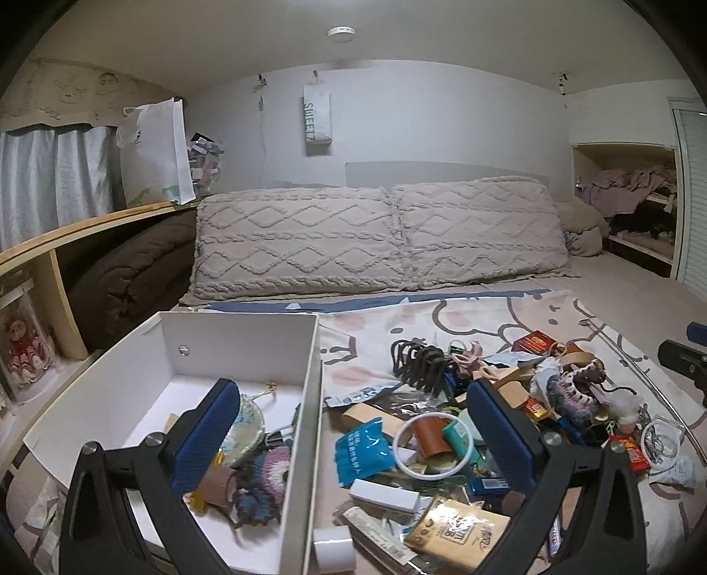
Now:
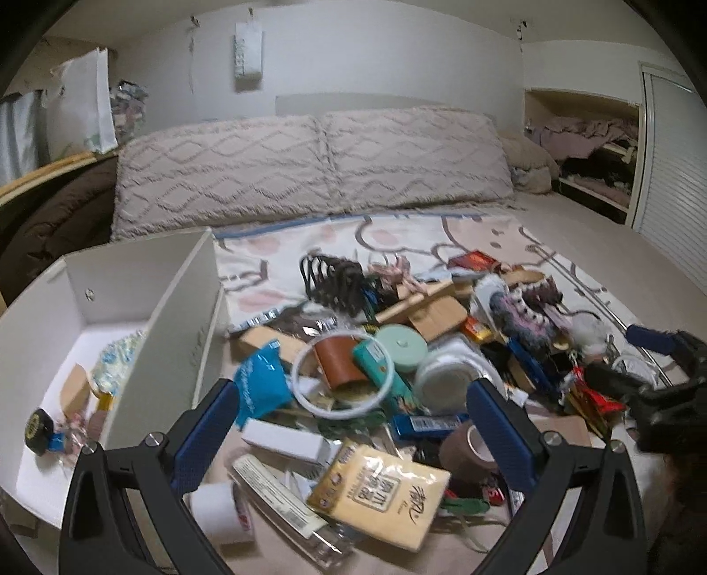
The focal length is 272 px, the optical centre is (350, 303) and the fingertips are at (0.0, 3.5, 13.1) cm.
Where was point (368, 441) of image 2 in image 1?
[449, 496]
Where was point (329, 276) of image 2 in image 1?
[417, 360]
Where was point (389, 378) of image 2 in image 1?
[469, 450]
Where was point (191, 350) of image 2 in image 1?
[313, 423]
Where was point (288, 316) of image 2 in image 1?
[385, 396]
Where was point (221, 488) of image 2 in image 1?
[341, 531]
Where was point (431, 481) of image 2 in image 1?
[496, 522]
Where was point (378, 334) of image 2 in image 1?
[460, 414]
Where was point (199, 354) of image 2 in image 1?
[316, 426]
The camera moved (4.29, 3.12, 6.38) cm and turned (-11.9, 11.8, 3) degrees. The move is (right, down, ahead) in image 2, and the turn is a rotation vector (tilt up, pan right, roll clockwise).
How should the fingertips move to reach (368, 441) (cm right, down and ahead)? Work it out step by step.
In image 1: (449, 496)
Lens distortion: too large to triangulate
Estimated depth ~ 18.2 cm
Right of the camera ~ 1.3 cm
Down from the camera ~ 10.2 cm
From the fingertips = (right, down, depth) - fingertips = (1.3, 10.2, 18.2) - (0.0, 3.5, 13.1) = (1.3, 6.7, 5.1) cm
Would the fingertips close on that exact spot? no
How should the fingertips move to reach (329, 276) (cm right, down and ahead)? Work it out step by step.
In image 1: (417, 360)
Lens distortion: too large to triangulate
Estimated depth ~ 32.3 cm
Right of the camera = (x - centre x) * depth / focal length = (329 - 350) * 32.3 / 272 = -2.5 cm
Down from the camera = (y - centre y) * depth / focal length = (276 - 303) * 32.3 / 272 = -3.2 cm
From the fingertips = (right, down, depth) - fingertips = (-2.5, -3.2, 32.3) - (0.0, 3.5, 13.1) = (-2.5, -6.7, 19.2) cm
Would the fingertips close on that exact spot? no
